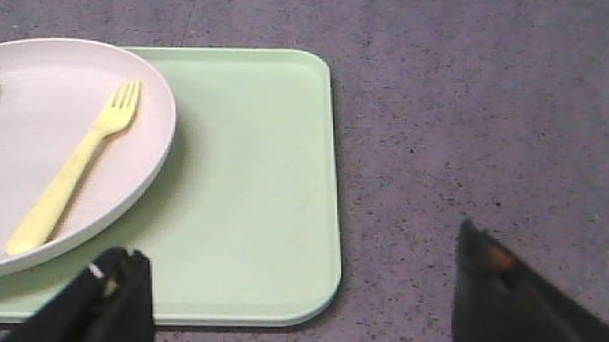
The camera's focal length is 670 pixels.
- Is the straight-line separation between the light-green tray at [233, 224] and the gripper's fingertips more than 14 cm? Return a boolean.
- True
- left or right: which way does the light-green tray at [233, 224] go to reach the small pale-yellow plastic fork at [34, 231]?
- Left
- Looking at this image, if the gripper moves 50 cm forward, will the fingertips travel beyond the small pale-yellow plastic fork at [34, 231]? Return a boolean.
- True
